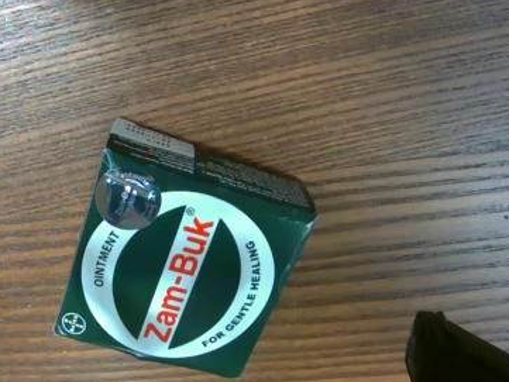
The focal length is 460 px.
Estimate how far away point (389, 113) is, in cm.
13.8
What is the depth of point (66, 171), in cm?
14.5
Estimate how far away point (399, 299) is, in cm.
16.5
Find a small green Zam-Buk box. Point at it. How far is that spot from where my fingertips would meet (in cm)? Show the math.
Where the fingertips would meet: at (186, 333), depth ≈ 9.5 cm
Small green Zam-Buk box: at (198, 226), depth ≈ 12.3 cm
Forward = object depth − fingertip depth = 12.3 − 9.5 = 2.8 cm
Right of the fingertips ≈ 0.3 cm
Down from the fingertips ≈ -1.9 cm
Distance = √(forward² + right² + down²) = √(2.8² + 0.3² + (-1.9)²) = 3.4 cm
